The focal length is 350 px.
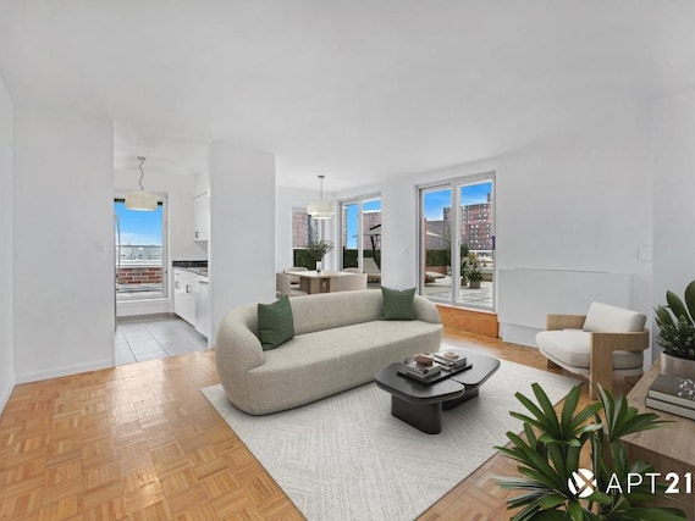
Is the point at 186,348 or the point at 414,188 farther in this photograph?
the point at 414,188

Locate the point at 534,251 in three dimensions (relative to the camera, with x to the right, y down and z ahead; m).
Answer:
(2.52, -0.11, 4.71)

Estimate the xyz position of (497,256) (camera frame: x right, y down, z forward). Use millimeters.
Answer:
(2211, -53, 5135)

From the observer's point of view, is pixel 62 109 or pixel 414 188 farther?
pixel 414 188

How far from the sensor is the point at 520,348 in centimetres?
457

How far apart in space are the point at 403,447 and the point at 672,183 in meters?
3.15

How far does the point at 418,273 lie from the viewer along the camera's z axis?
644cm

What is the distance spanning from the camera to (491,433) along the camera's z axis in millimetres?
2408

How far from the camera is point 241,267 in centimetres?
468

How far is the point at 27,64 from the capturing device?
2623mm

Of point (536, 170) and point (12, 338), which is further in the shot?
point (536, 170)

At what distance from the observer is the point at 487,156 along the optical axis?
502cm

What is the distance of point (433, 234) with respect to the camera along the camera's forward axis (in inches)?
248

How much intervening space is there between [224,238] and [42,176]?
1837mm

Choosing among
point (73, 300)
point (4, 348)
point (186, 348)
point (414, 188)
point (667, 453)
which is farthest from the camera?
point (414, 188)

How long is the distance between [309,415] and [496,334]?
343 cm

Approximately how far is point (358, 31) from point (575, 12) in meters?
1.25

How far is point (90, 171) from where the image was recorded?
12.0ft

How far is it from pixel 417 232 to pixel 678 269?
3.83 meters

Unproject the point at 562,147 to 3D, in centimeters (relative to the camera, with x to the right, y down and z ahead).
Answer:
(271, -143, 439)

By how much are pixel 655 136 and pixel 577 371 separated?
223 centimetres

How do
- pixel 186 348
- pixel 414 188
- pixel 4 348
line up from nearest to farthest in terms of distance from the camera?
pixel 4 348, pixel 186 348, pixel 414 188

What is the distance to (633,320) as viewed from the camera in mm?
3033
